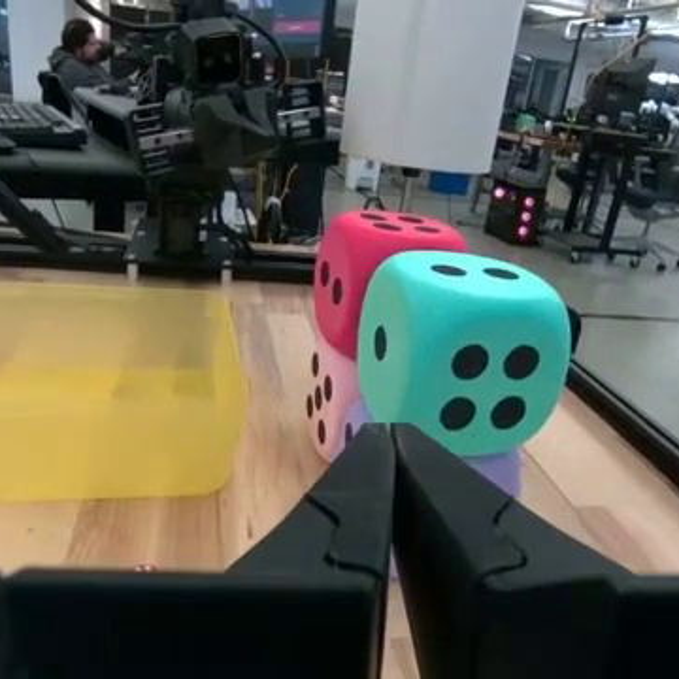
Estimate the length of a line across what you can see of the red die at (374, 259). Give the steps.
Physical size ≈ 8.6 cm
Opposite edges: (318, 315), (417, 217)
Size in the image = sqrt((417 - 318)^2 + (315 - 217)^2) = 139 px
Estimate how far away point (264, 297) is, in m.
0.695
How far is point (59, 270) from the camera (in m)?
0.689
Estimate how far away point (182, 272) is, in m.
0.718
